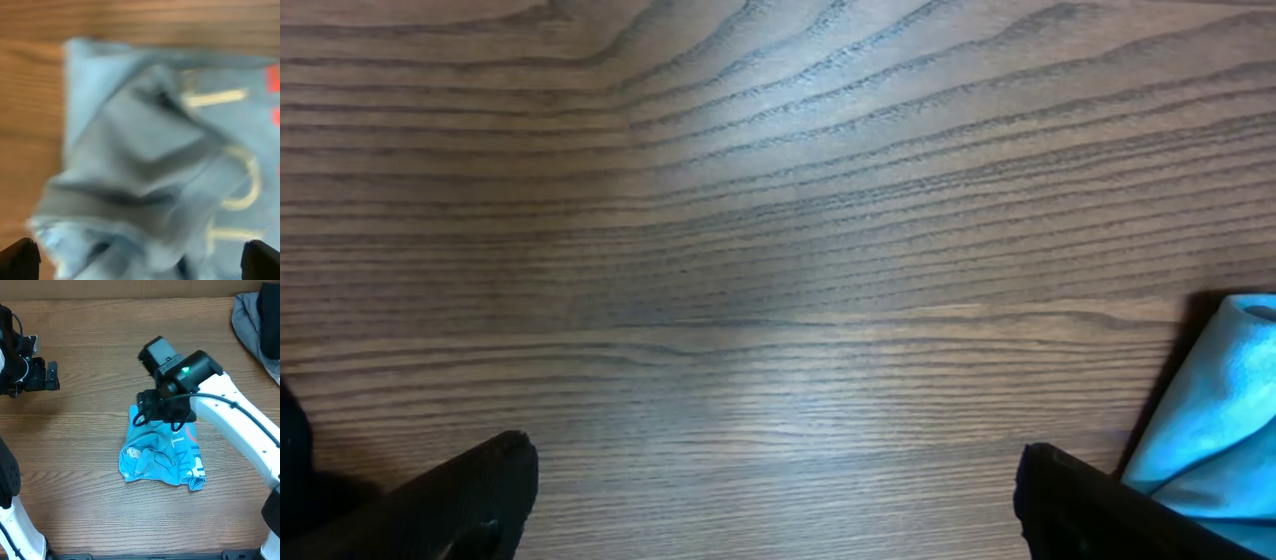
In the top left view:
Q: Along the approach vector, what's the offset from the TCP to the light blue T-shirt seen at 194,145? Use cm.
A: Still 9.3 centimetres.
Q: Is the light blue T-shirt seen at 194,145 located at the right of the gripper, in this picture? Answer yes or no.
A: Yes.
